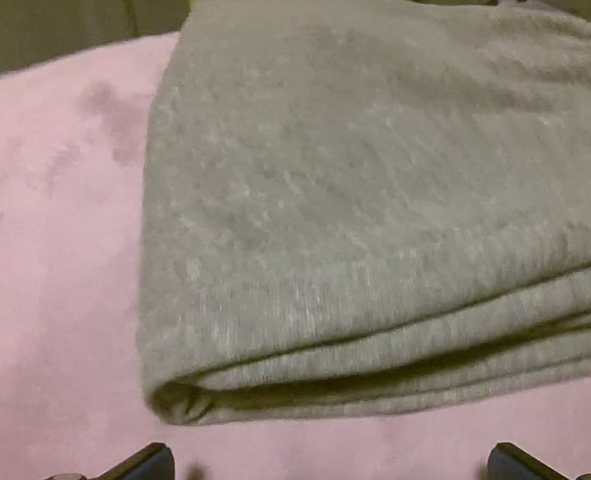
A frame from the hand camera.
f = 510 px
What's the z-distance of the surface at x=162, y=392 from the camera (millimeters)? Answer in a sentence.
The camera is separated from the surface at x=162, y=392 by 168 millimeters.
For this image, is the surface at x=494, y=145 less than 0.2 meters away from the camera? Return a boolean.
False
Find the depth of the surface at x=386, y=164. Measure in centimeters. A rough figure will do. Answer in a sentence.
The surface at x=386, y=164 lies at roughly 23 centimeters from the camera.
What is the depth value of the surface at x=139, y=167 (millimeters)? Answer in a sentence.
Looking through the camera, the surface at x=139, y=167 is about 297 millimeters away.
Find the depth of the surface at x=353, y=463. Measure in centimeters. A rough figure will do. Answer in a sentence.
The range from the camera to the surface at x=353, y=463 is 17 centimeters.
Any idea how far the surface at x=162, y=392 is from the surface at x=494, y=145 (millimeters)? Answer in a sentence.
As the crow flies, the surface at x=162, y=392 to the surface at x=494, y=145 is 190 millimeters.
